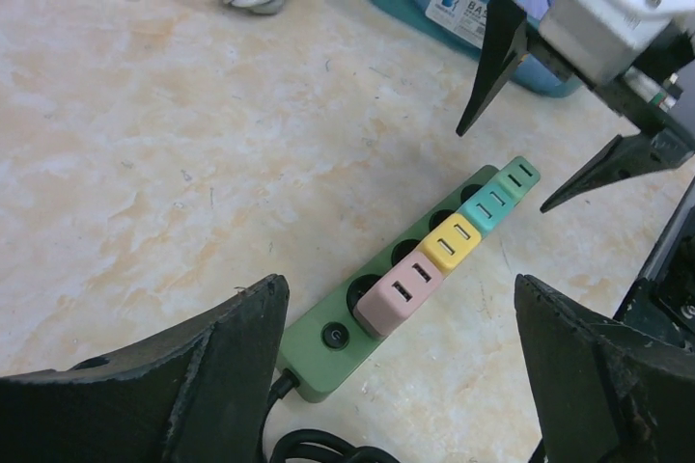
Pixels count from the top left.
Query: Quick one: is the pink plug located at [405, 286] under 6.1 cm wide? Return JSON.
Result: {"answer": true}
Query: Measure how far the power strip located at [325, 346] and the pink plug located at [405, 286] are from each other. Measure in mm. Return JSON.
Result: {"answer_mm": 63}
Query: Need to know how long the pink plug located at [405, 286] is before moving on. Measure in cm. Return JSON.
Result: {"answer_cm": 5}
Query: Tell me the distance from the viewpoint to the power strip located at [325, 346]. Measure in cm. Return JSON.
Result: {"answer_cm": 25}
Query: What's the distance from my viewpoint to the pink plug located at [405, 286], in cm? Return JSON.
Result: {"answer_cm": 23}
